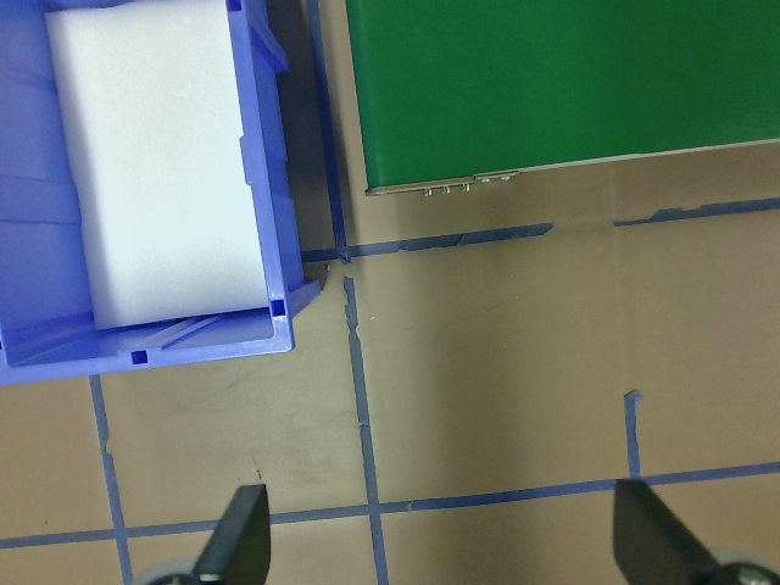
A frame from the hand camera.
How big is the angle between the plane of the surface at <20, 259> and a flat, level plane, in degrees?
88°.

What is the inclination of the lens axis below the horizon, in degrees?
83°.

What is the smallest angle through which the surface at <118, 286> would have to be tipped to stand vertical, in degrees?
89°.

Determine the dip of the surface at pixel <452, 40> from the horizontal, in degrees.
0°.

